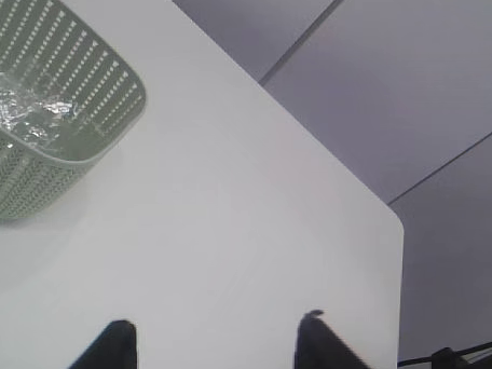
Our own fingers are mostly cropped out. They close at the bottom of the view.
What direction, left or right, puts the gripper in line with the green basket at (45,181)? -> left
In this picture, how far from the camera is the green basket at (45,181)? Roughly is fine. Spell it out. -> thirty-four centimetres
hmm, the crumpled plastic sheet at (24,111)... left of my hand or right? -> left
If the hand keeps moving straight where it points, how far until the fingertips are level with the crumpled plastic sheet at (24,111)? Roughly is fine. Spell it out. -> thirty-two centimetres
